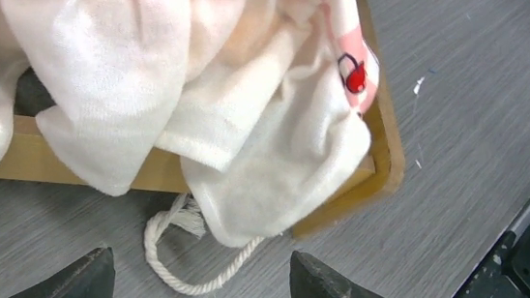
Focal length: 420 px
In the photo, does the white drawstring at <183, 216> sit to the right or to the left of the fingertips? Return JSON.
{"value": "left"}
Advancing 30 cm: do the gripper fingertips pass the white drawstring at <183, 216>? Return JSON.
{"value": true}
